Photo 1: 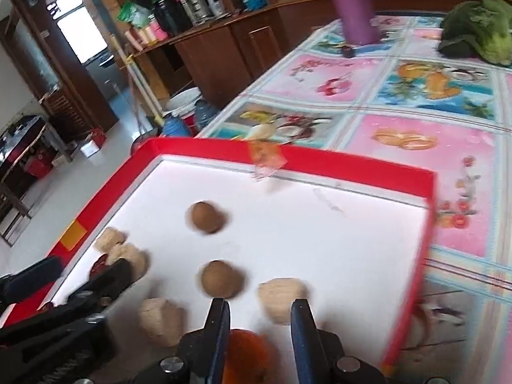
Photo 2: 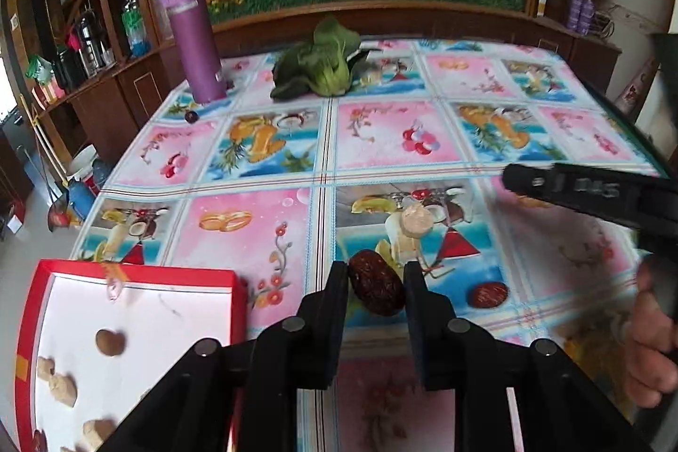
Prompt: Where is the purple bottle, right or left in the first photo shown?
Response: Right

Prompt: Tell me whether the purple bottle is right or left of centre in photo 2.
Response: Left

